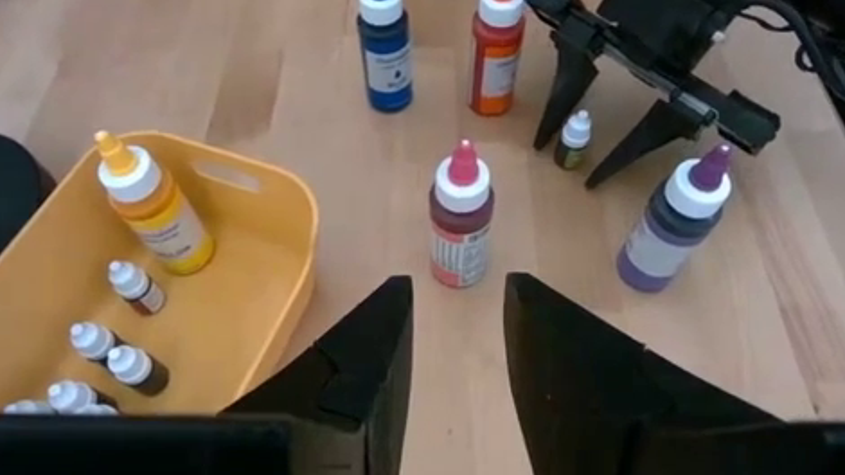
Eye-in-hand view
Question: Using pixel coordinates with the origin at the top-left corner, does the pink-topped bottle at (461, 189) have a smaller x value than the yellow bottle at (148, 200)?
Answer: no

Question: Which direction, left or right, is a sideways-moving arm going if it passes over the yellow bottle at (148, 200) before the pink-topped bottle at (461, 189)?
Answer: right

